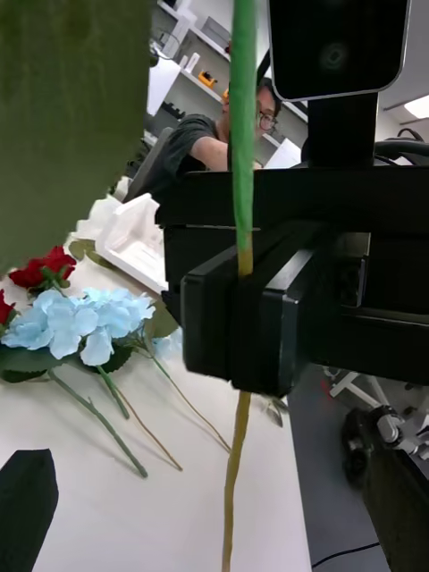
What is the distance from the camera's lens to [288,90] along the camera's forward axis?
0.127m

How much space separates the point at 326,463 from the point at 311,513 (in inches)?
17.09

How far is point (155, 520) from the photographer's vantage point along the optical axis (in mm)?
384

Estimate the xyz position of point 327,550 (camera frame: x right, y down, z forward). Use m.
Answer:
(0.503, 1.158, 1.517)

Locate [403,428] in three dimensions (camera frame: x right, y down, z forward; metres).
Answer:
(1.222, 0.913, 2.223)

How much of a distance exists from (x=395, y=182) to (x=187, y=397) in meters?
0.532

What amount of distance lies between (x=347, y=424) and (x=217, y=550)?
92.04 inches

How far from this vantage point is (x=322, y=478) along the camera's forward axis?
1878 mm

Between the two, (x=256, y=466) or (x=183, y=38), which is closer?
(x=256, y=466)

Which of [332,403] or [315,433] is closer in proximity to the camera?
[315,433]

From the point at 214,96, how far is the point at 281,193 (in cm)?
578.0

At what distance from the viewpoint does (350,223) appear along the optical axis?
0.109 m

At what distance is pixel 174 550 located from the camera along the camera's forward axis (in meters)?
0.371

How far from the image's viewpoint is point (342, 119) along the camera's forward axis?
0.137m

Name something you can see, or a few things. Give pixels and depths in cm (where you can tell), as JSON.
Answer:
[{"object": "stem", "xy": [244, 134]}, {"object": "white tray", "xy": [134, 241], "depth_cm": 92.9}]

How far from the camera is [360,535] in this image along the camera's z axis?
67.40 inches

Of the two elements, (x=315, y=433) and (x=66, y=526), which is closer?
(x=66, y=526)

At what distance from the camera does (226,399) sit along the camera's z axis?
0.642 meters
